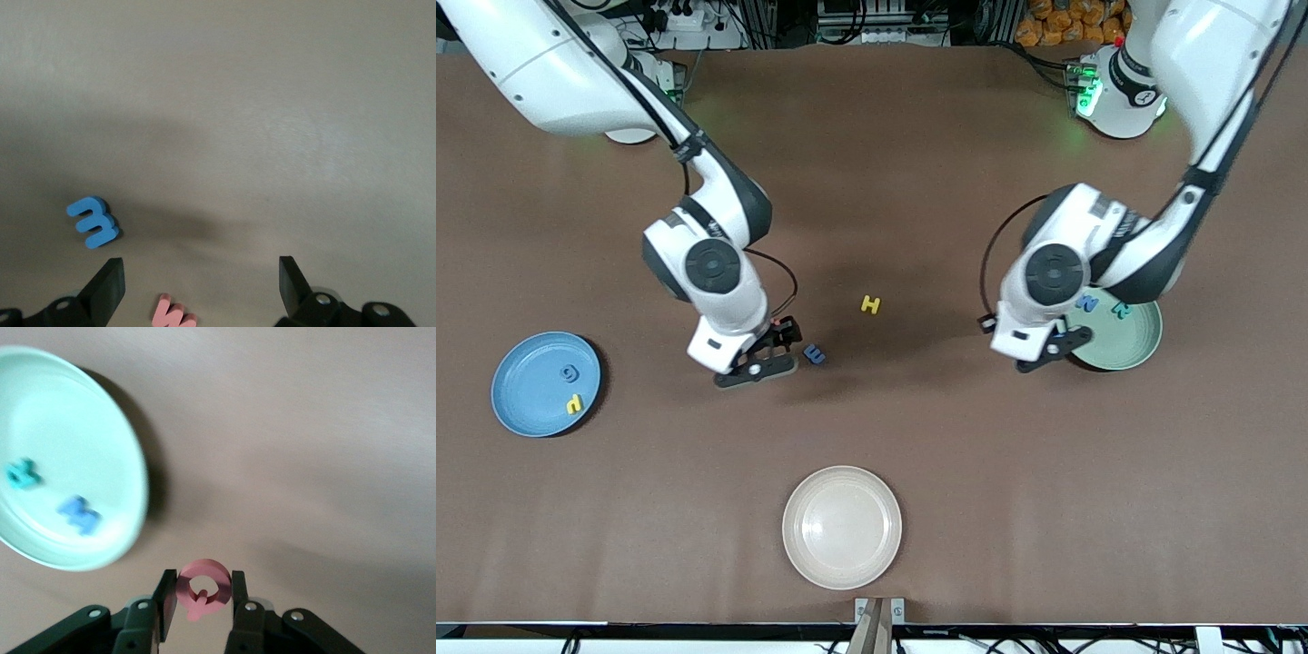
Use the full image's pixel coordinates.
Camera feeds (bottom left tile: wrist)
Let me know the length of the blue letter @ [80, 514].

About 3.9 cm

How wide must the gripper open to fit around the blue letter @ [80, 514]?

About 2.5 cm

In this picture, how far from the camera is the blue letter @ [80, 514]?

About 25.9 cm

